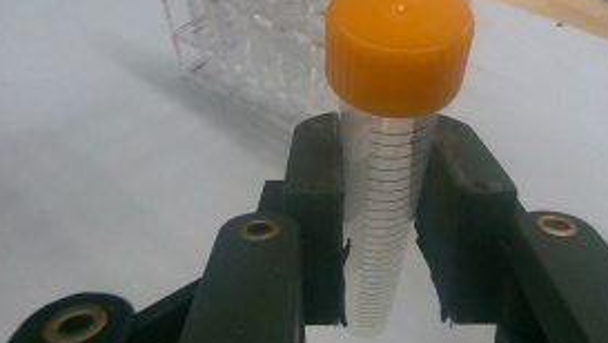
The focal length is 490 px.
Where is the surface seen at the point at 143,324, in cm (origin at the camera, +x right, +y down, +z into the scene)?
(-2.1, 2.0, 6.5)

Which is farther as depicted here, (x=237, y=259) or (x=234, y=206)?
(x=234, y=206)

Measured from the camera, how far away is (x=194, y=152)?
274 millimetres

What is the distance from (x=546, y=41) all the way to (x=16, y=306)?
0.353m

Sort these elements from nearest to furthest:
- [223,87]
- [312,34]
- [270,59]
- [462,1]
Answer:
[462,1]
[312,34]
[270,59]
[223,87]

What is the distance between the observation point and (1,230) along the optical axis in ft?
0.798

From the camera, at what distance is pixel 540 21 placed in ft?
1.156

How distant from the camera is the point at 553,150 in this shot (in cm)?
26.2

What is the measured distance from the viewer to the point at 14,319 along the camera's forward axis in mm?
211

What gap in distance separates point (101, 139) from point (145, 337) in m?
0.241

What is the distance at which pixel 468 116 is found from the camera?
11.18 inches

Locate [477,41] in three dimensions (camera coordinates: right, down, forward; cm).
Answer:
(12.5, -9.4, 33.7)

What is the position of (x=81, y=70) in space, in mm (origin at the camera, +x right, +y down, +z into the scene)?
(-146, -67, 329)

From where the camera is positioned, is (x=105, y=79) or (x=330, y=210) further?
(x=105, y=79)

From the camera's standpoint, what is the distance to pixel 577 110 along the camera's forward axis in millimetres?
284

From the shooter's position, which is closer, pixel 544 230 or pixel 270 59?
pixel 544 230

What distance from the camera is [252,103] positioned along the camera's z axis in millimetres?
295

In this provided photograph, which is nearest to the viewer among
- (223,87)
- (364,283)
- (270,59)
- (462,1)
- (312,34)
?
(462,1)

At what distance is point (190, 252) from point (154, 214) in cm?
3.1

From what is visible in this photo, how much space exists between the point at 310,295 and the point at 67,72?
0.307 meters

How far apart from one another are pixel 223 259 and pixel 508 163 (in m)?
0.227

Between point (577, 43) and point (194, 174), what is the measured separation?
0.921 ft

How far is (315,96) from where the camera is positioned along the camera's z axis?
0.822ft
